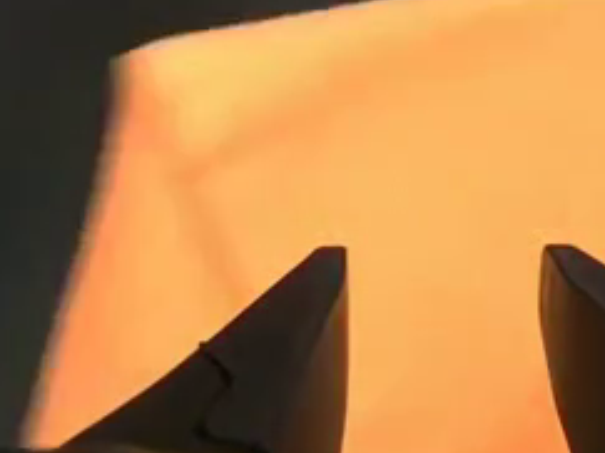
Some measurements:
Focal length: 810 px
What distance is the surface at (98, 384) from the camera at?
24.1 cm from the camera.

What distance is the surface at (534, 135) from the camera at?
21.8 cm from the camera.

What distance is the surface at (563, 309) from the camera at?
9.3 cm from the camera.

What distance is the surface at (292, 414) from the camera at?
6.8 cm from the camera.

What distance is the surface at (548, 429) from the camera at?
21.4 cm from the camera.

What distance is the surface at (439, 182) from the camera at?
22.4 cm from the camera.

